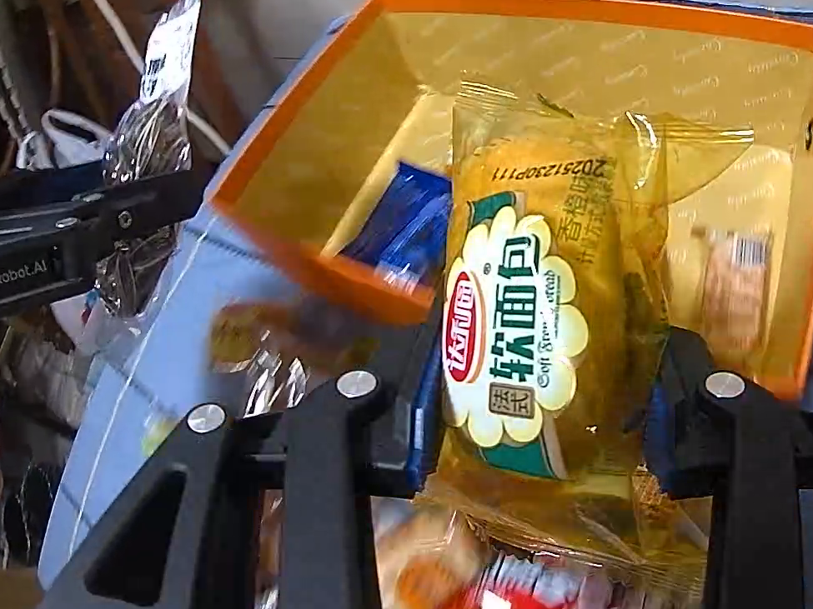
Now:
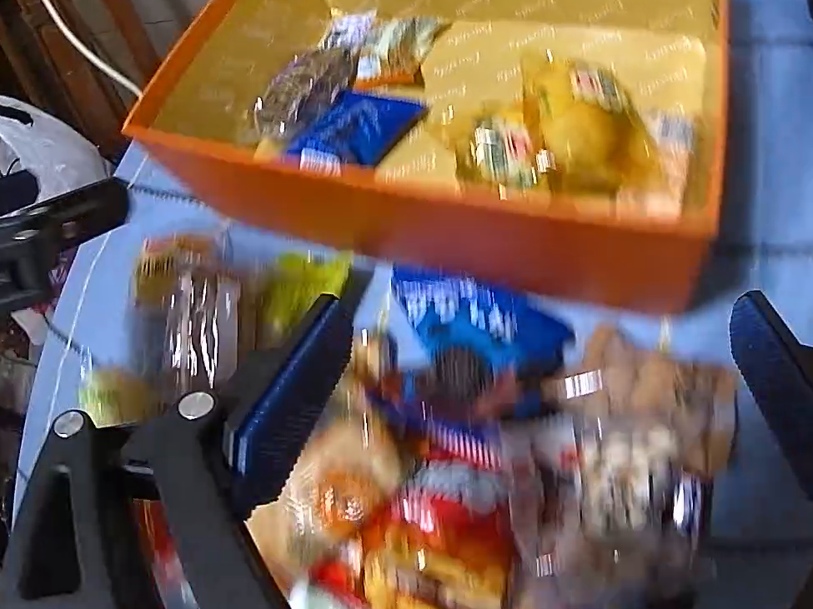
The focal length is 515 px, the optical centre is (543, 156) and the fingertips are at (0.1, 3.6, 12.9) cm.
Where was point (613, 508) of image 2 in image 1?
out of view
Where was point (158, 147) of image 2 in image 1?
[241, 220]
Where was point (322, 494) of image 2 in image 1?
[405, 580]
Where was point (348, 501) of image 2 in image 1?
[428, 587]
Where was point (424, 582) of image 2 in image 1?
out of view
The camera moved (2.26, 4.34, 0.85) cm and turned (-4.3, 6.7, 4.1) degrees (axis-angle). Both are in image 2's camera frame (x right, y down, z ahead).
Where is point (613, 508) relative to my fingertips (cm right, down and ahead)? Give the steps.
Same point in image 1: out of view, so can't triangulate
Depth ≈ 16.0 cm
Right of the camera ≈ 2.7 cm
Down from the camera ≈ 13.4 cm
Offset = (right, down, depth) − fingertips = (2.7, 13.4, 16.0) − (0.1, 3.6, 12.9) = (2.6, 9.8, 3.1) cm
Would the fingertips close on that exact spot? no
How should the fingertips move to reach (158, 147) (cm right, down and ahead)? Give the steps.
Same point in image 1: (241, 220)
Lens distortion: too large to triangulate
Depth ≈ 23.7 cm
Right of the camera ≈ -22.3 cm
Down from the camera ≈ -0.5 cm
Offset = (right, down, depth) − fingertips = (-22.3, -0.5, 23.7) − (0.1, 3.6, 12.9) = (-22.4, -4.1, 10.8) cm
Would the fingertips close on that exact spot? no
